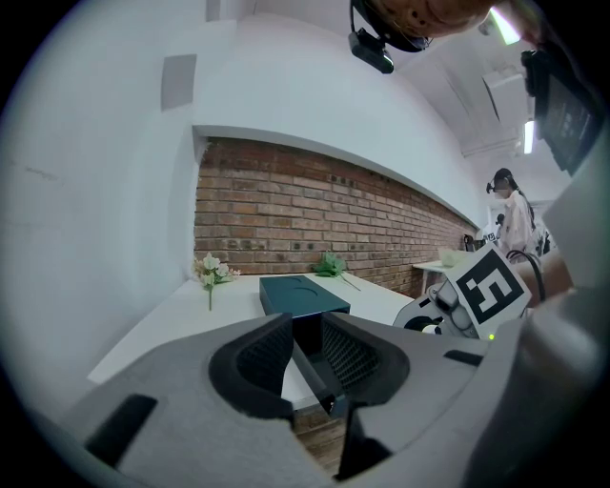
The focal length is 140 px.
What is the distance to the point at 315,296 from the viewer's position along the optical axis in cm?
31.4

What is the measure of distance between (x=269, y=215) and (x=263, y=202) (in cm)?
7.3

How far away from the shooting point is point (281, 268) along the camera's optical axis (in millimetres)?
728

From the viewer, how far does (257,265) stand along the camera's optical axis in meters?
0.685

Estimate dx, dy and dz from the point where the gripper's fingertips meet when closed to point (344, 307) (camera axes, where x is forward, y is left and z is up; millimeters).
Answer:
(154, -70, -73)

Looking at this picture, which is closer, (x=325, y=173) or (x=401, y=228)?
(x=325, y=173)

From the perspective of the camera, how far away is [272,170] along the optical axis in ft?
2.249

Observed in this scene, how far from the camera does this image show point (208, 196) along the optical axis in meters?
0.586

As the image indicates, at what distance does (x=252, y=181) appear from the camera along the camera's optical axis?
655 millimetres

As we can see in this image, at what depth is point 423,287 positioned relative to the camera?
3.672 feet

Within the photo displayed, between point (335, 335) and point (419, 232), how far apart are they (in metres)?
1.569

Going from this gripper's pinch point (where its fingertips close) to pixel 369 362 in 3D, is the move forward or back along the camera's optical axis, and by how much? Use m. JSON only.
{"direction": "back", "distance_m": 0.058}

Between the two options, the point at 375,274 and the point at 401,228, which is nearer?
the point at 375,274

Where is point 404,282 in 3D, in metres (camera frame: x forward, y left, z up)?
(1.123, -0.901, -0.354)

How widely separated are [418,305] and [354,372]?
6.23 inches

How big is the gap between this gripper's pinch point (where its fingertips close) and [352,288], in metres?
0.498

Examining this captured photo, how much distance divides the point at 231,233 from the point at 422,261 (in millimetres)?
1688

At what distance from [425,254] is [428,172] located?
83.2cm

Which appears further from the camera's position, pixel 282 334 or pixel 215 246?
pixel 215 246

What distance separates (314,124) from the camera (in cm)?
59.1

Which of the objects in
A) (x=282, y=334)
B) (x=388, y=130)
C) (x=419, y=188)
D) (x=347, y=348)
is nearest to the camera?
(x=347, y=348)

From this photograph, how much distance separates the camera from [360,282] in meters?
0.632

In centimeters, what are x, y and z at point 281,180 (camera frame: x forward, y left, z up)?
(70.7, 12.1, 32.9)

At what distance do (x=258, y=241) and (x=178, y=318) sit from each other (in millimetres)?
477

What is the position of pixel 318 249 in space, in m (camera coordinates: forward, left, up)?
(0.798, -0.078, -0.032)

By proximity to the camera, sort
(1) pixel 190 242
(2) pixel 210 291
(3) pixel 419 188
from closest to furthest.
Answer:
(2) pixel 210 291 → (1) pixel 190 242 → (3) pixel 419 188

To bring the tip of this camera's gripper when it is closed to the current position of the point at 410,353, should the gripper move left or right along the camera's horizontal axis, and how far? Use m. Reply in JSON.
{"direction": "right", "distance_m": 0.035}
